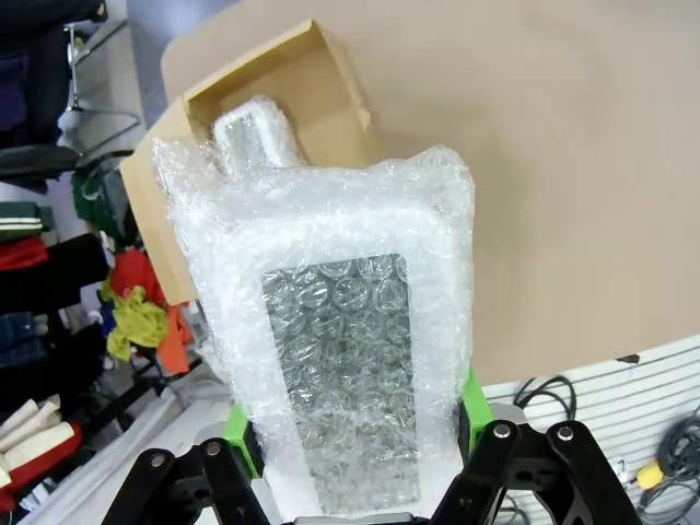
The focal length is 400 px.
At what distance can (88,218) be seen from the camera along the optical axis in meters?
1.473

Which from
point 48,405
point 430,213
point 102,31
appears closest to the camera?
point 430,213

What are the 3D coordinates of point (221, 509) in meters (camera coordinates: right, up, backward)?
(-0.030, -0.055, -0.076)

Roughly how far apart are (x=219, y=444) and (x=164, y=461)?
0.67 inches

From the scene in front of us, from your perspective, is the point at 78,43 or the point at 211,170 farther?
the point at 78,43

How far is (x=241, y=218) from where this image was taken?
0.323 feet

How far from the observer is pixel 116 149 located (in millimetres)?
1579

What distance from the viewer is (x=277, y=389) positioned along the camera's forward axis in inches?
4.40

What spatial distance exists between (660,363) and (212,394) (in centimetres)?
178.8

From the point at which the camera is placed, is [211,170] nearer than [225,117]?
Yes

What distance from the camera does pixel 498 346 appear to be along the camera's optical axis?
0.484m

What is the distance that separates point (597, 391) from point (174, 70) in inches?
34.32

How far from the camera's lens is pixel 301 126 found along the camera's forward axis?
0.475m

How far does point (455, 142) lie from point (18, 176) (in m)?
1.721

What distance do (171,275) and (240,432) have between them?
0.483 metres

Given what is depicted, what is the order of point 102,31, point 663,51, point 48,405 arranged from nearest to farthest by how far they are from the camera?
point 663,51
point 48,405
point 102,31

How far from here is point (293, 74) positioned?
0.457 m

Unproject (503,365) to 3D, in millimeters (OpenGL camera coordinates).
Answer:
(198, -128, -489)

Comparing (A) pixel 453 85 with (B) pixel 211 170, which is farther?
(A) pixel 453 85

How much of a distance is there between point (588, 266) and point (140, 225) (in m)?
0.615

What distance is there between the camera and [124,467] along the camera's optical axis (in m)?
1.262

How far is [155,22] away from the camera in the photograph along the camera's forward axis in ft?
4.644

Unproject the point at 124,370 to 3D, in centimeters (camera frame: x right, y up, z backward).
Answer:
(-124.9, -55.5, -187.1)
